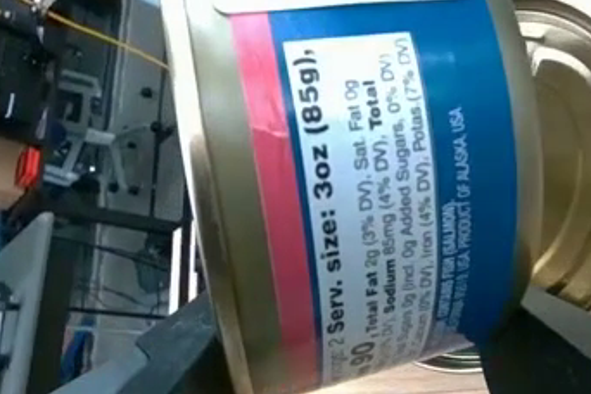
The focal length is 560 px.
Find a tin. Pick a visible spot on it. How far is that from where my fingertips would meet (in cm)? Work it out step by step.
Where the fingertips would meet: at (374, 292), depth ≈ 10.9 cm
Tin: at (353, 75), depth ≈ 6.9 cm
Forward = object depth - fingertip depth = 6.9 - 10.9 = -4.0 cm
Right of the fingertips ≈ -0.6 cm
Down from the fingertips ≈ -3.4 cm
Straight-line distance = √(forward² + right² + down²) = √((-4.0)² + (-0.6)² + (-3.4)²) = 5.3 cm
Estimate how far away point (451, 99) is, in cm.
7.1
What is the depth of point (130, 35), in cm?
338.2
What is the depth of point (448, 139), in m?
0.071
